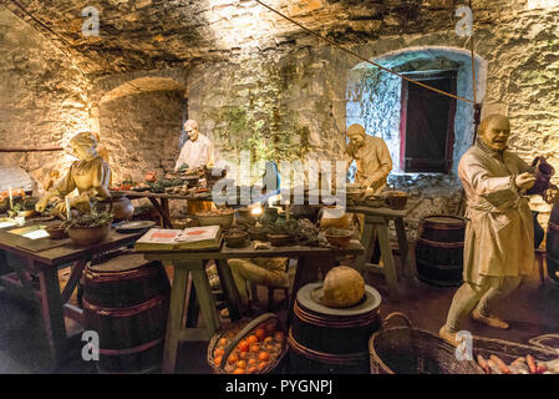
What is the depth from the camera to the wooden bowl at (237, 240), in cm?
217.8
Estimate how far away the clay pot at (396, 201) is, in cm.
346.1
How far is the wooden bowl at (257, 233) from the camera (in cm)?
232.9
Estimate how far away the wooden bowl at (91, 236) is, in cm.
245.9
